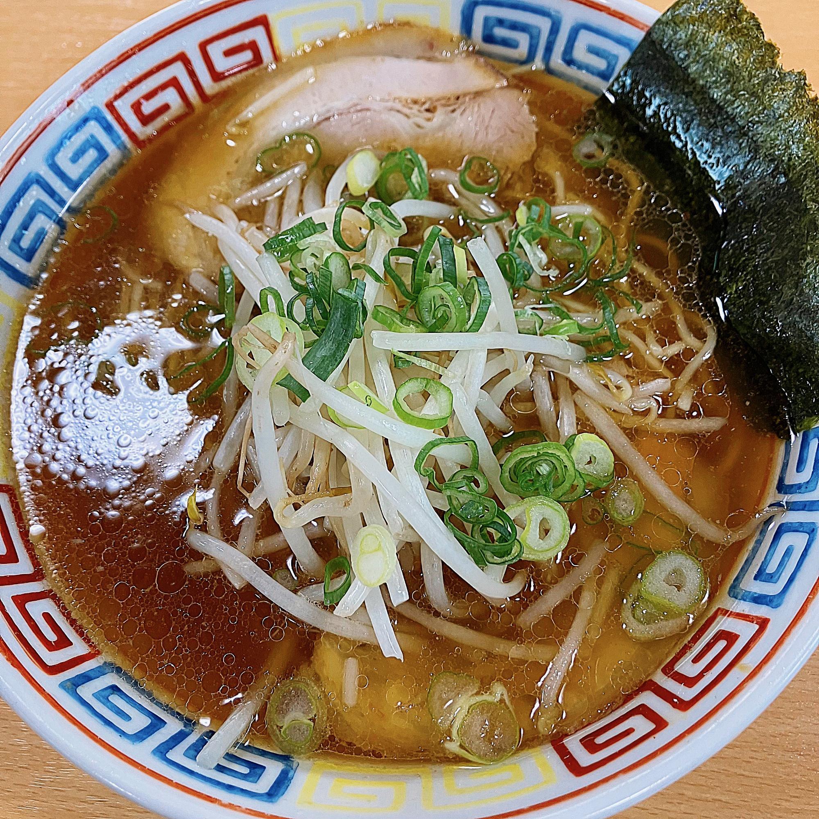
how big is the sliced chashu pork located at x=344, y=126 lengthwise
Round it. 10 cm
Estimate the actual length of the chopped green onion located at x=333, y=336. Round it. 3 cm
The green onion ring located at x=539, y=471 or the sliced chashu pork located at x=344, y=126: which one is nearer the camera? The green onion ring
